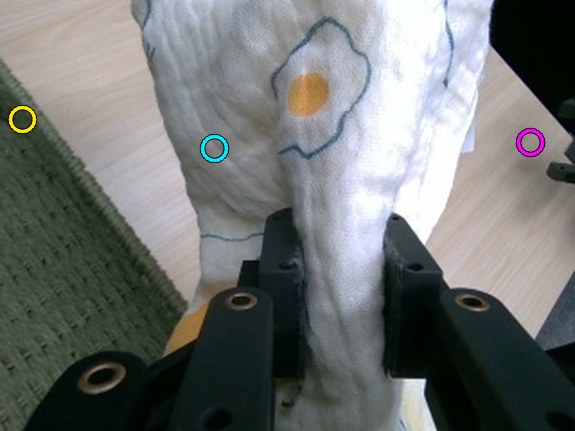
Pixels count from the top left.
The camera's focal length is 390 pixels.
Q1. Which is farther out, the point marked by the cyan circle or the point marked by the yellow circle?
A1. the point marked by the yellow circle

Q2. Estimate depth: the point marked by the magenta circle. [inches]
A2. 19.5 in

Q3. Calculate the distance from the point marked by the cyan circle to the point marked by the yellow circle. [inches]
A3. 7.6 in

